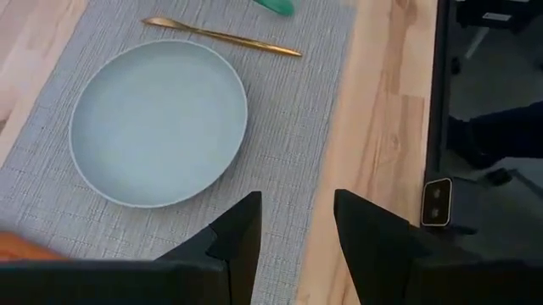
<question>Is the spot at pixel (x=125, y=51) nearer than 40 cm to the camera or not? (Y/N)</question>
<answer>Y</answer>
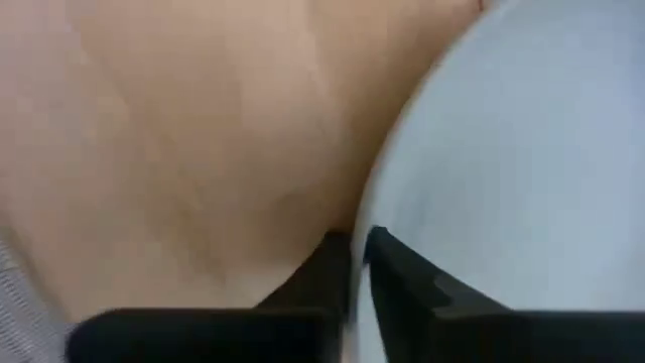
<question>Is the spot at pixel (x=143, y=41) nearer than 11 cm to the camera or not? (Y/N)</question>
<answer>Y</answer>
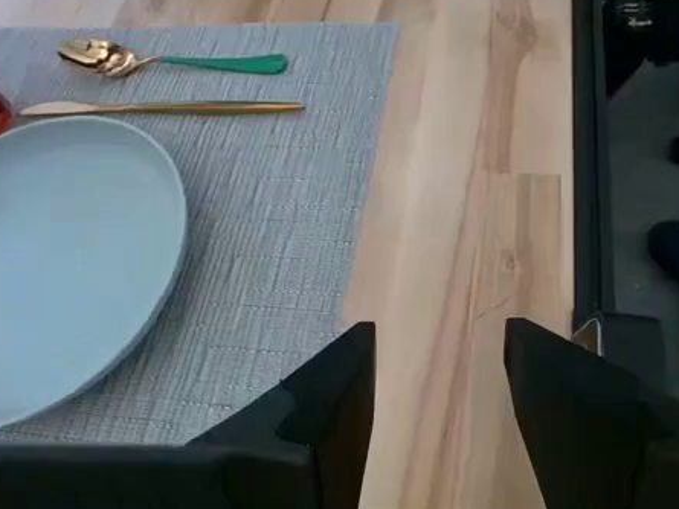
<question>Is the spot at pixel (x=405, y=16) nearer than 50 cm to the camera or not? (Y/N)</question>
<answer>Y</answer>
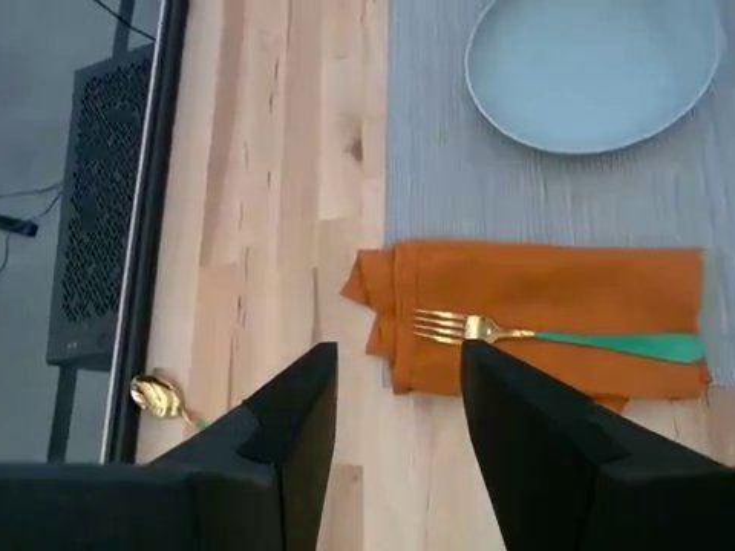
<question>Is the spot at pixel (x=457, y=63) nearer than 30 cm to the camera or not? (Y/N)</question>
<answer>N</answer>
